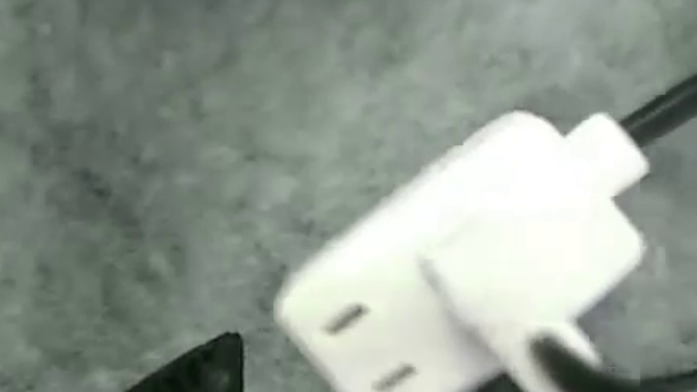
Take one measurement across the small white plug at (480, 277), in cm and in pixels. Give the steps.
Actual size ≈ 5.5 cm
Edges: (335, 388), (642, 155)
Size in pixels = √((642 − 335)² + (388 − 155)²) = 385 px
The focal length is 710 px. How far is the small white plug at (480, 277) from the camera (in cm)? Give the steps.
Depth = focal length × actual size ÷ size in pixels = 710 × 5.5 ÷ 385 = 10.1 cm
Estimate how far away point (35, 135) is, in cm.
11.9
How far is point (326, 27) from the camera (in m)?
0.112
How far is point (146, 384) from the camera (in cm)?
11.1
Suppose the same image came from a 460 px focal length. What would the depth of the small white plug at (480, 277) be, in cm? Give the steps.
Depth = focal length × actual size ÷ size in pixels = 460 × 5.5 ÷ 385 = 6.6 cm
